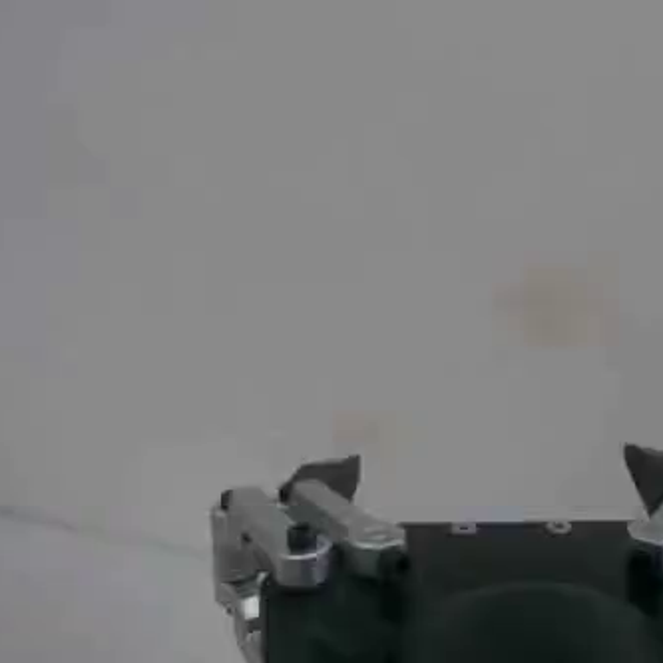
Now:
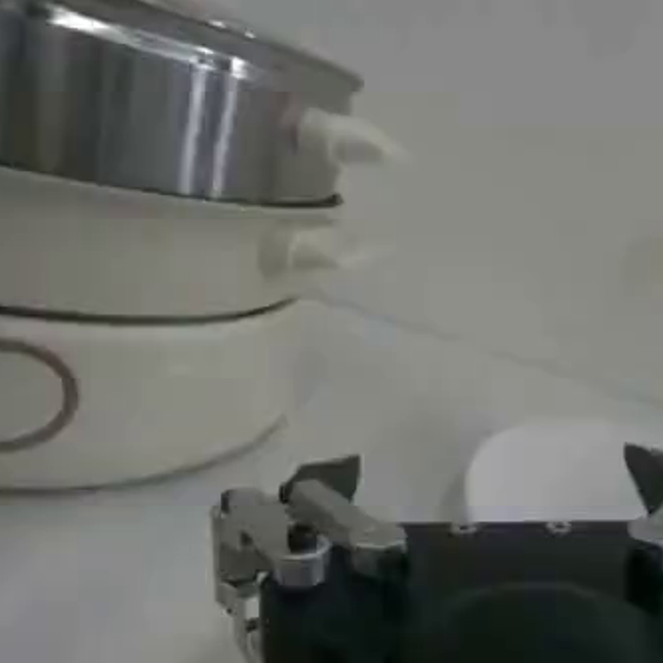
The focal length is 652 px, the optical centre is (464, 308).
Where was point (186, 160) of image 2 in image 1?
out of view
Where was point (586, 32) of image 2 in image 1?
[273, 225]
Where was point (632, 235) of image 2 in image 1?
[333, 423]
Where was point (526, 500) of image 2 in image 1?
out of view
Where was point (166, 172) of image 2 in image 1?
out of view
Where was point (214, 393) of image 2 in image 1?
out of view
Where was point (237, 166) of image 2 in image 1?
out of view
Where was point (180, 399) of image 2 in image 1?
out of view
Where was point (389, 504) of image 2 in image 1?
out of view
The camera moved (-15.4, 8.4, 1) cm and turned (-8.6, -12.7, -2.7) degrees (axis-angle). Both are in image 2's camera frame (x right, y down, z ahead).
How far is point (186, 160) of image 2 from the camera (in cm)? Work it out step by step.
In image 1: out of view, so can't triangulate
Estimated depth ≈ 27.5 cm
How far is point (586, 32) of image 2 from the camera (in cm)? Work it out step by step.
In image 1: (273, 225)
Lens distortion: small
Without the rotation = (273, 225) rotated by (8.6, 12.7, 2.7) degrees = (426, 122)
Disparity in x = 426 - 586 = -160 px
Pixels from centre = 426 - 464 = -38 px
Depth = (focal length · move right - pixels from centre · move ahead) / disparity = (652 · (-15.4) - (-38) · 1) / (-160) = (-10040.8 - (-38)) / (-160) = -10002.8 / (-160) = 62.5 cm
